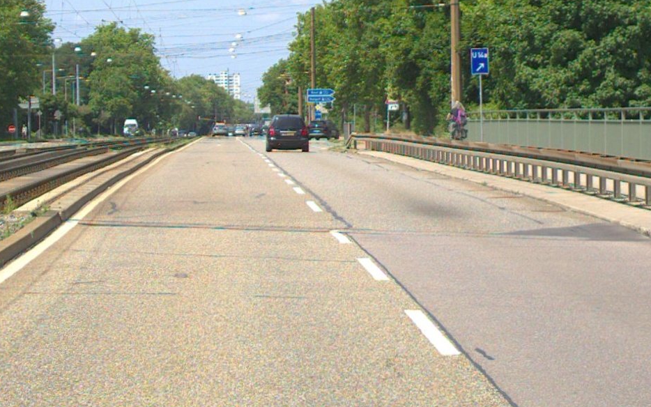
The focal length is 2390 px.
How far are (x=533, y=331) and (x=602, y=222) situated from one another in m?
14.7

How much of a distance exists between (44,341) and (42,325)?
1133mm

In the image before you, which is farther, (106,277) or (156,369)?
(106,277)

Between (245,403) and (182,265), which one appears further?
(182,265)

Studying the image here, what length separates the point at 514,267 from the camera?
22.7 m

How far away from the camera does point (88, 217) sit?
3160cm

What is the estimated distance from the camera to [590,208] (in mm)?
34187

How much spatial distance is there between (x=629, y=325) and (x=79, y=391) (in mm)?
5499

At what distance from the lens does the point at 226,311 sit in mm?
17685

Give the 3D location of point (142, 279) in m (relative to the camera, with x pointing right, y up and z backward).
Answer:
(-1.60, -0.66, -20.95)

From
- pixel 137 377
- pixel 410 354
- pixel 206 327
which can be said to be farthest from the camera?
pixel 206 327

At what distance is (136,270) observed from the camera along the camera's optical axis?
22186mm

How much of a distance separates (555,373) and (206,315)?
391 centimetres

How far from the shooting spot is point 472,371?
1402 cm

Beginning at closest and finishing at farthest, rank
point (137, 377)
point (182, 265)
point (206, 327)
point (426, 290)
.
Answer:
point (137, 377)
point (206, 327)
point (426, 290)
point (182, 265)

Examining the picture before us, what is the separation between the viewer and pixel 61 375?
13.6 m

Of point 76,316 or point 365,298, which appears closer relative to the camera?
point 76,316

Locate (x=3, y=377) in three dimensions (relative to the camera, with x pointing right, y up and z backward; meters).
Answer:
(-1.83, -0.98, -13.58)

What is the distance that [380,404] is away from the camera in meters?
12.4

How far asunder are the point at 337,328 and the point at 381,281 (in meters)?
4.43

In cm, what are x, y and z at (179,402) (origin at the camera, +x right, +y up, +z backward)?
(-77, -104, -1262)

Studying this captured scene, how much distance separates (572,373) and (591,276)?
305 inches

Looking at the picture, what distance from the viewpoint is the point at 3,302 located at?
60.9 feet
